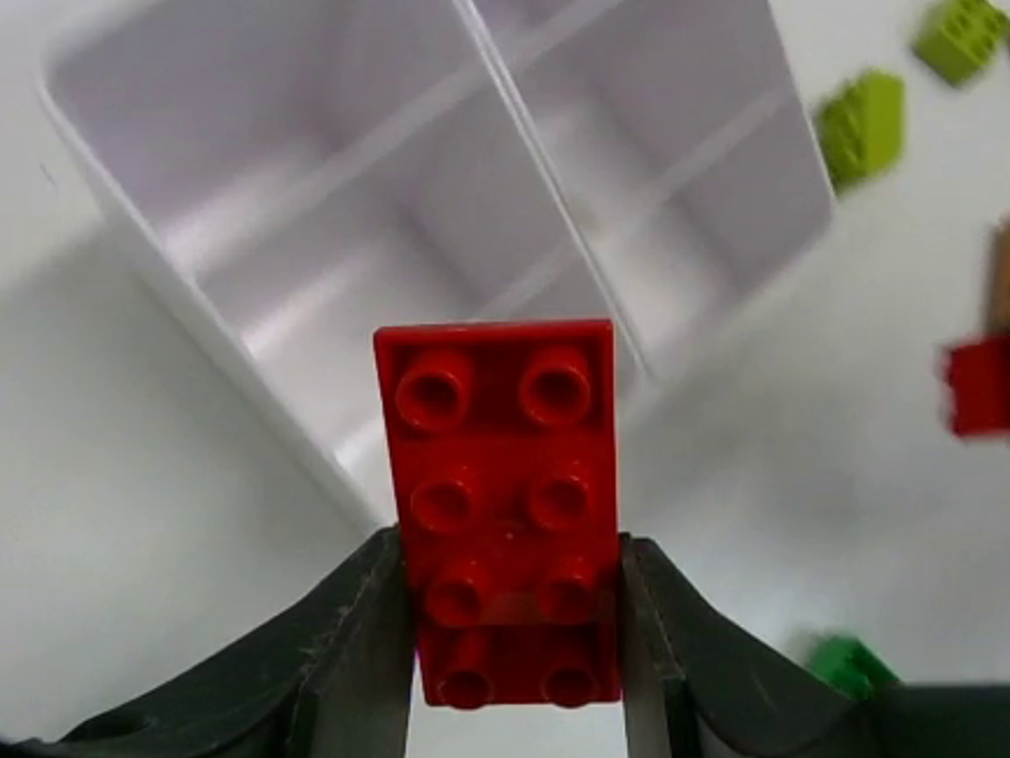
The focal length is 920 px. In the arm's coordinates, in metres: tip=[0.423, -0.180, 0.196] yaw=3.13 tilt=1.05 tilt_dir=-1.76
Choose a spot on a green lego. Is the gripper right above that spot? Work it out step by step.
Green lego: at (962, 31)
Going straight down, the gripper lands at: (517, 552)
Error right in the image: about 0.249 m
Error up in the image: about 0.239 m
Image right, in the arm's axes = (cos(yaw), sin(yaw)) = (cos(3.13), sin(3.13)) = (-1.000, 0.012)
Image up, in the arm's axes = (-sin(yaw), cos(yaw)) = (-0.012, -1.000)
Move = error right * image right + error up * image up = 0.249 * (-1.000, 0.012) + 0.239 * (-0.012, -1.000) = (-0.252, -0.236) m
Target = tip + move = (0.423, -0.180) + (-0.252, -0.236) = (0.171, -0.416) m
Length of the move = sqrt((-0.252)^2 + (-0.236)^2) = 0.345 m
Lined up (within 0.02 m)? 0.345 >= 0.02, so no
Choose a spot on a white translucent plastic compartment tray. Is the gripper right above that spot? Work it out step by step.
White translucent plastic compartment tray: at (460, 99)
Going straight down, the gripper lands at: (517, 552)
Error right in the image: about 0.006 m (measured parallel to the ground, though from here the point appears left of the landing spot)
Error up in the image: about 0.126 m
Image right, in the arm's axes = (cos(yaw), sin(yaw)) = (cos(3.13), sin(3.13)) = (-1.000, 0.012)
Image up, in the arm's axes = (-sin(yaw), cos(yaw)) = (-0.012, -1.000)
Move = error right * image right + error up * image up = 0.006 * (-1.000, 0.012) + 0.126 * (-0.012, -1.000) = (-0.008, -0.126) m
Target = tip + move = (0.423, -0.180) + (-0.008, -0.126) = (0.415, -0.306) m
Length of the move = sqrt((-0.008)^2 + (-0.126)^2) = 0.126 m
Lined up (within 0.02 m)? 0.126 >= 0.02, so no
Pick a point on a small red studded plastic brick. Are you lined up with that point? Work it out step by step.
Small red studded plastic brick: at (495, 409)
Going straight down, the gripper lands at: (517, 552)
Error right in the image: about -0.010 m
Error up in the image: about 0.019 m
Image right, in the arm's axes = (cos(yaw), sin(yaw)) = (cos(3.13), sin(3.13)) = (-1.000, 0.012)
Image up, in the arm's axes = (-sin(yaw), cos(yaw)) = (-0.012, -1.000)
Move = error right * image right + error up * image up = -0.010 * (-1.000, 0.012) + 0.019 * (-0.012, -1.000) = (0.010, -0.019) m
Target = tip + move = (0.423, -0.180) + (0.010, -0.019) = (0.433, -0.199) m
Length of the move = sqrt(0.010^2 + (-0.019)^2) = 0.021 m
Lined up (within 0.02 m)? 0.021 >= 0.02, so no
